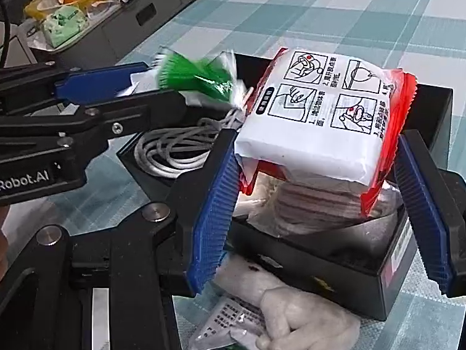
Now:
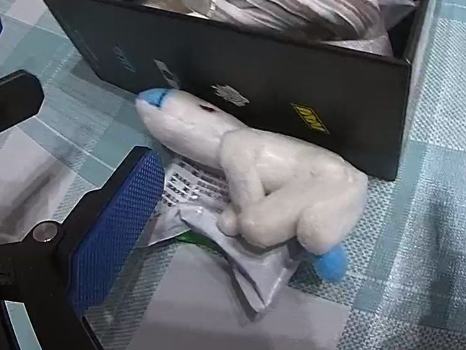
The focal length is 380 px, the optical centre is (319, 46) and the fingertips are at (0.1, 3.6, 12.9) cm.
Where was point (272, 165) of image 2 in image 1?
[295, 314]
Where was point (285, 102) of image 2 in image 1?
[307, 273]
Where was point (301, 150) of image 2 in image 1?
[315, 306]
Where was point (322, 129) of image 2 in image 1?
[332, 290]
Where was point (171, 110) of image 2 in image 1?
[228, 269]
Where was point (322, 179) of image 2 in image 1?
[326, 325]
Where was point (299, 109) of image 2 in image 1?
[316, 279]
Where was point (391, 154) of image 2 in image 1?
[378, 309]
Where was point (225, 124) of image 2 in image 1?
[266, 281]
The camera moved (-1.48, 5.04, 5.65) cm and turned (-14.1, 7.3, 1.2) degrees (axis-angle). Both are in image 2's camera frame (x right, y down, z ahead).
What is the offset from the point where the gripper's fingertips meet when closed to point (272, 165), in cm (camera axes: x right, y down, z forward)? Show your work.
In image 1: (295, 314)
Lens distortion: too large to triangulate
Depth ≈ 11.0 cm
Right of the camera ≈ -1.4 cm
Down from the camera ≈ 3.6 cm
From the fingertips = (right, down, depth) - fingertips = (-1.4, 3.6, 11.0) - (0.1, 3.6, 12.9) = (-1.5, 0.0, -1.9) cm
Between the fingers? yes
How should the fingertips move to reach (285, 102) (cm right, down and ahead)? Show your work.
In image 1: (307, 273)
Lens distortion: too large to triangulate
Depth ≈ 12.5 cm
Right of the camera = (x - centre x) * depth / focal length = (285 - 319) * 12.5 / 380 = -1.1 cm
Down from the camera = (y - centre y) * depth / focal length = (102 - 46) * 12.5 / 380 = 1.8 cm
From the fingertips = (right, down, depth) - fingertips = (-1.1, 1.8, 12.5) - (0.1, 3.6, 12.9) = (-1.2, -1.8, -0.4) cm
Between the fingers? no
